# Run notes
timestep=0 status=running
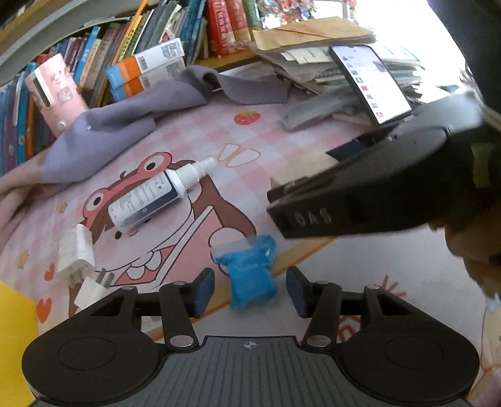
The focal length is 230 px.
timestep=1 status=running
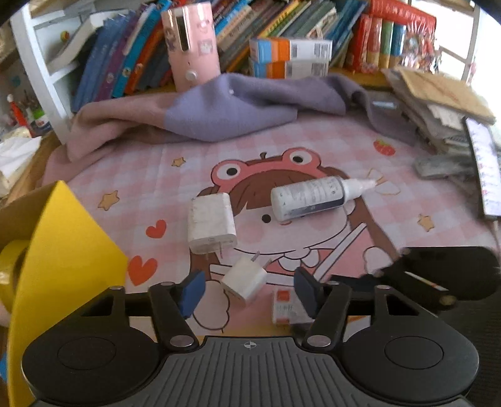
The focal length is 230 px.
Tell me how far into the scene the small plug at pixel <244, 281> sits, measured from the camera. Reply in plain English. The distance between the camera and the small plug at pixel <244, 281> comes out to 17.2 cm.
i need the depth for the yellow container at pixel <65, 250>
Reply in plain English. Relative to the camera, the yellow container at pixel <65, 250> sits at a depth of 12.2 cm.
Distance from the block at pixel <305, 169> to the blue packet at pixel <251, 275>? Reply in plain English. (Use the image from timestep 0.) The estimated distance from the block at pixel <305, 169> to the blue packet at pixel <251, 275> is 8.8 cm.
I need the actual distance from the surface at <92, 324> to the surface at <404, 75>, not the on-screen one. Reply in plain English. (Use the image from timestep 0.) The distance from the surface at <92, 324> to the surface at <404, 75> is 45.7 cm.
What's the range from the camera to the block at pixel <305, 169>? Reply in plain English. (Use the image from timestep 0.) The distance from the camera to the block at pixel <305, 169> is 17.1 cm.
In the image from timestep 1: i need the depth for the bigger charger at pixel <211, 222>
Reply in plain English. The bigger charger at pixel <211, 222> lies at roughly 20.7 cm from the camera.
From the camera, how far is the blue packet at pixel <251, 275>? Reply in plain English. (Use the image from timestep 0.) The camera sees the blue packet at pixel <251, 275> at a depth of 14.1 cm.
